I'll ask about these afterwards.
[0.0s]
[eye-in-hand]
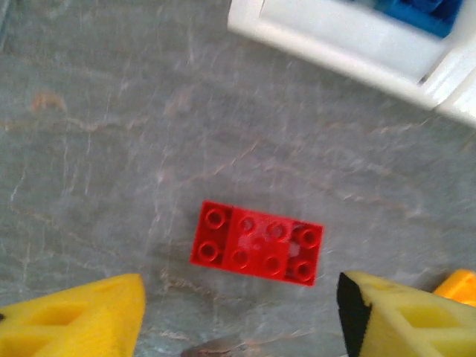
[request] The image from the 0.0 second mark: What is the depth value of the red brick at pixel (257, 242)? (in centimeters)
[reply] Around 15 centimetres
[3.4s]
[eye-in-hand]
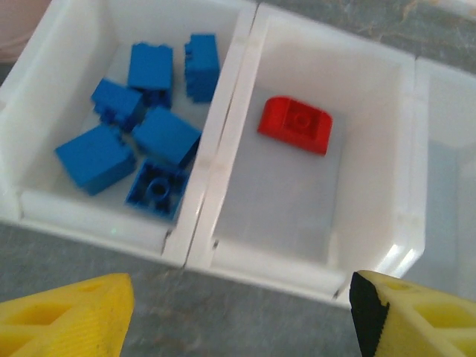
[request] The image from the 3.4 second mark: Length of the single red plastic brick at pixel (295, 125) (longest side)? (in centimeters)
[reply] Around 6 centimetres
